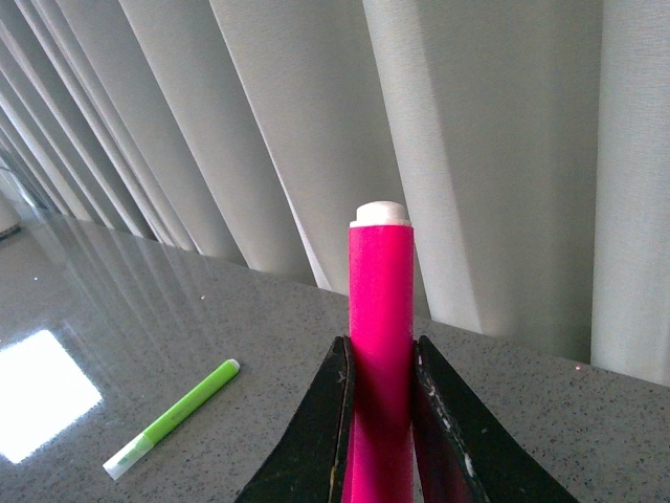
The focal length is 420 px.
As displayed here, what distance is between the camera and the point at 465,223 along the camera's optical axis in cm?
30.2

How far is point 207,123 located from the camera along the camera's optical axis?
1.494ft

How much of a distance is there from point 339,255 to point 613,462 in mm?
284

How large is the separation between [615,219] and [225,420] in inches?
12.74

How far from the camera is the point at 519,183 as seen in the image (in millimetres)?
301

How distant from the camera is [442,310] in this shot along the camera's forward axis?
37.7 centimetres

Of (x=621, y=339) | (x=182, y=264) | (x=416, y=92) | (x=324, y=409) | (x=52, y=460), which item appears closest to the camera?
(x=324, y=409)

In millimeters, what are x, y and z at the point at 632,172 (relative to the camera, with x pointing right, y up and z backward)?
(152, 43, -210)

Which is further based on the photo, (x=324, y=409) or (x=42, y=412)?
(x=42, y=412)

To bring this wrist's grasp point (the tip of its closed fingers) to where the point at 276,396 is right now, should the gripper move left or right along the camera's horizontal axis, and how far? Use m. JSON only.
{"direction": "left", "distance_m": 0.059}

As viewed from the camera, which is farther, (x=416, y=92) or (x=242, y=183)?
(x=242, y=183)

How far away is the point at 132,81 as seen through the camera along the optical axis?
51.4cm

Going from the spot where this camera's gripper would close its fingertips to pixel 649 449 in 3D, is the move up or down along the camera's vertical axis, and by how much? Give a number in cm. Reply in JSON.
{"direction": "down", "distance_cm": 9.0}

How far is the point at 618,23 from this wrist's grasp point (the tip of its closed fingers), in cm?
19.6

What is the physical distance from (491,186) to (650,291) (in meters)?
0.115

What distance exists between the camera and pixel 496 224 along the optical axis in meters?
0.312

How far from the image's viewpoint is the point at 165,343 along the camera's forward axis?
0.492m

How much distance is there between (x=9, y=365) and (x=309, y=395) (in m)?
0.675

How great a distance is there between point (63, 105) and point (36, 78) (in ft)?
0.178

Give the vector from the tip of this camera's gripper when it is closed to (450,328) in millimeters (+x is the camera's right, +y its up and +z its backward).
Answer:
(96, -42, -275)

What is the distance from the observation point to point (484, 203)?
300mm

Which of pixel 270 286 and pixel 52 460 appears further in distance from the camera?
pixel 270 286

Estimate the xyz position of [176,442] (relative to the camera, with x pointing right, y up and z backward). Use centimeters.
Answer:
(-13.4, -15.7, -35.0)

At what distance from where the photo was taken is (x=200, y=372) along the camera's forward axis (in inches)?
16.63

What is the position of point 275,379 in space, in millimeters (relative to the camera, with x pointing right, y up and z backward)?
(-54, -112, -380)

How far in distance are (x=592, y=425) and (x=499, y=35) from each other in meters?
0.249

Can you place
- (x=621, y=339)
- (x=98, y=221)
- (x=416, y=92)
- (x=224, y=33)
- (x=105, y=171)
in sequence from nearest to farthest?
(x=416, y=92) → (x=621, y=339) → (x=224, y=33) → (x=105, y=171) → (x=98, y=221)
